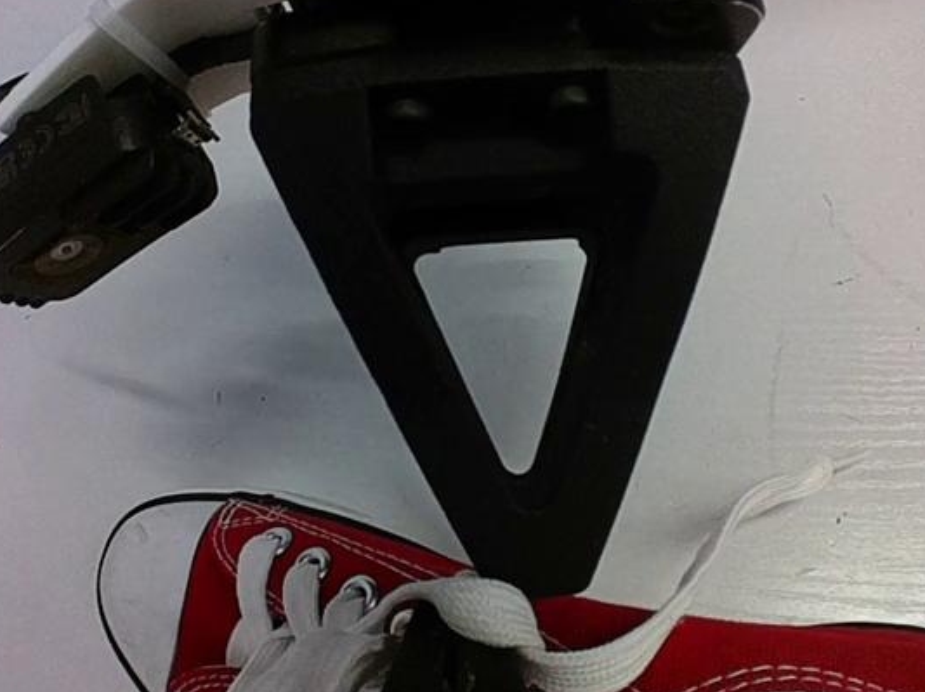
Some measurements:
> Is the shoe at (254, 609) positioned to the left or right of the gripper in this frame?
Left
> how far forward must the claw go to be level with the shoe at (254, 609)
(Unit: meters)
Around 0.015m
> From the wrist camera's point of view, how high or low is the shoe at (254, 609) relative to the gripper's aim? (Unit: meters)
Down: 0.030m
